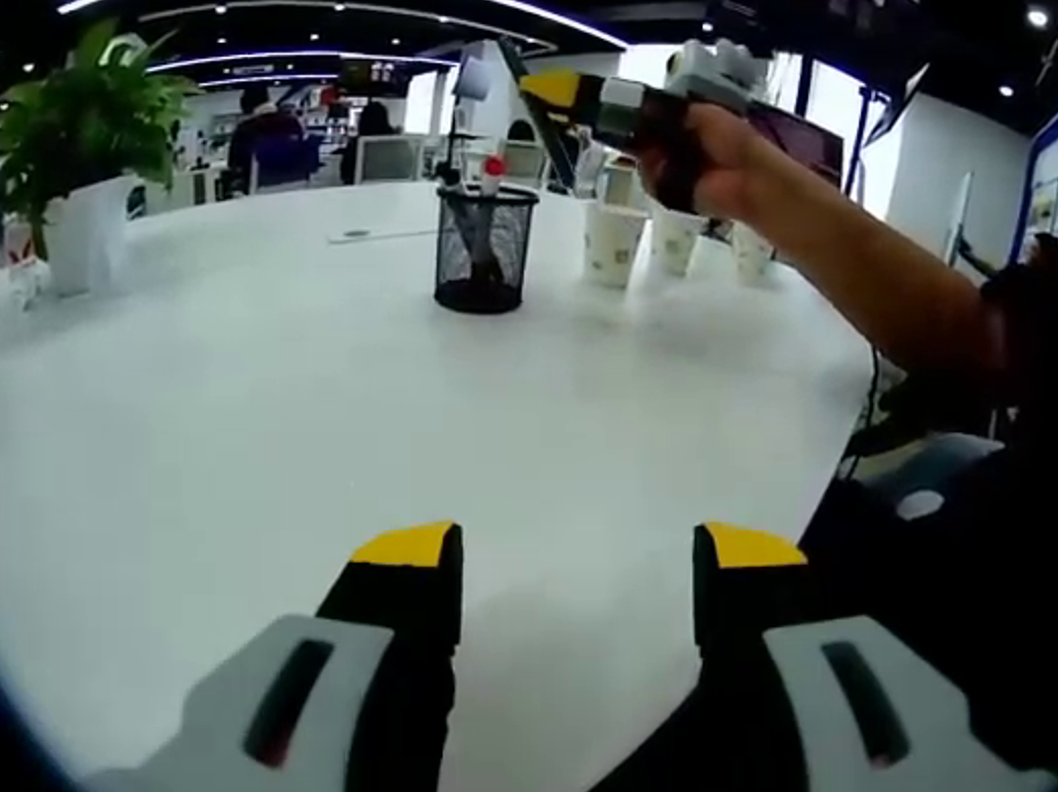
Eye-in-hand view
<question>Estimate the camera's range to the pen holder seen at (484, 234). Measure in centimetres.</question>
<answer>Its depth is about 33.0 cm.</answer>
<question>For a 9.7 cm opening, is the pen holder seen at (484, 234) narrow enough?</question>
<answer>yes</answer>
